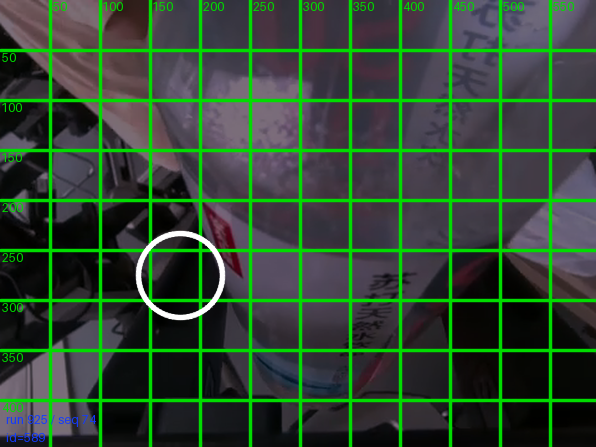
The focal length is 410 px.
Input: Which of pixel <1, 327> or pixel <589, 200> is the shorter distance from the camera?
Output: Pixel <589, 200>, by the look of it.
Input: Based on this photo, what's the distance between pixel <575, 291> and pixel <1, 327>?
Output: Just about 73.8 cm.
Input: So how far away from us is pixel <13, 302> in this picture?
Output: Depth: 54.0 cm.
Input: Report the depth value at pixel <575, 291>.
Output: I'd estimate 47.8 cm.
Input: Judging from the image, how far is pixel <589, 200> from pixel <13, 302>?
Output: Somewhere around 72.1 cm.
